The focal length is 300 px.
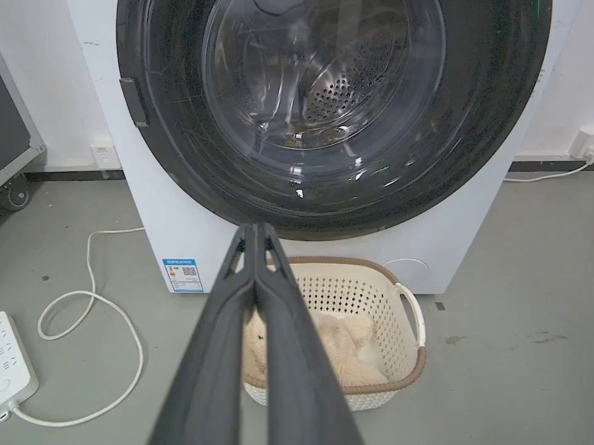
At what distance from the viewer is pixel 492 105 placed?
379 millimetres

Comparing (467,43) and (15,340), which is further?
(15,340)

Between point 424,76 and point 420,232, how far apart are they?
10.61 inches

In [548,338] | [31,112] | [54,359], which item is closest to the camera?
[54,359]

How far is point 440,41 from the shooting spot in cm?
37.3

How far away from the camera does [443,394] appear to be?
0.564m

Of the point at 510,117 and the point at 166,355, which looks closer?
the point at 510,117

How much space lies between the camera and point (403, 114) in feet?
1.472

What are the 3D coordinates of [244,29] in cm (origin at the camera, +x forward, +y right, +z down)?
(37.4, -6.8, -24.8)

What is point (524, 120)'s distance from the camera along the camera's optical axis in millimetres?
438

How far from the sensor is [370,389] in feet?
1.379

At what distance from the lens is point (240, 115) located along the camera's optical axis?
0.446 m

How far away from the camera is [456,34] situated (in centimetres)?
34.4

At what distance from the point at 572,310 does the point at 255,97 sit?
80.8 cm

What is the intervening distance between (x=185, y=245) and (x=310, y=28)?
421mm

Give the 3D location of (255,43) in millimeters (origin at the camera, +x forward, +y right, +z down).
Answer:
(390, -56, -238)

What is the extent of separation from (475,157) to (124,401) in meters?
0.696

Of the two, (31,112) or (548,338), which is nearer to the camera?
(548,338)

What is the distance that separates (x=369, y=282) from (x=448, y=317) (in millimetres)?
224

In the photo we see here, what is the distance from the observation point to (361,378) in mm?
481

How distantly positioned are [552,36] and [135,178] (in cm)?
59.8

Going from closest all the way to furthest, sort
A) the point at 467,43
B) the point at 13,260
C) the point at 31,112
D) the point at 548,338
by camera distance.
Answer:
the point at 467,43, the point at 548,338, the point at 13,260, the point at 31,112

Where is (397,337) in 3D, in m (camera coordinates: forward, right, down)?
(0.533, 0.167, 0.195)
